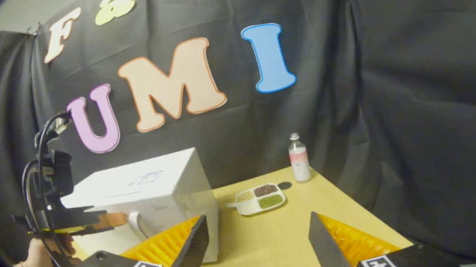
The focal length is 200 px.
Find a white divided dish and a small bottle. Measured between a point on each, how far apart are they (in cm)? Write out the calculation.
White divided dish: pixel (260, 198), depth ≈ 62.6 cm
Small bottle: pixel (299, 158), depth ≈ 64.8 cm
Offset across the image ≈ 19.7 cm
Depth offset = 64.8 - 62.6 = 2.2 cm
Total distance = √(offset across the image² + depth offset²) = √(19.7² + 2.2²) = 19.8 cm
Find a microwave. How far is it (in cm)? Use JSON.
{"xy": [148, 189], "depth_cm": 33.7}
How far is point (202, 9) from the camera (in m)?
0.621
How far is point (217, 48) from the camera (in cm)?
66.7
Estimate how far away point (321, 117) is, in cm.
80.3
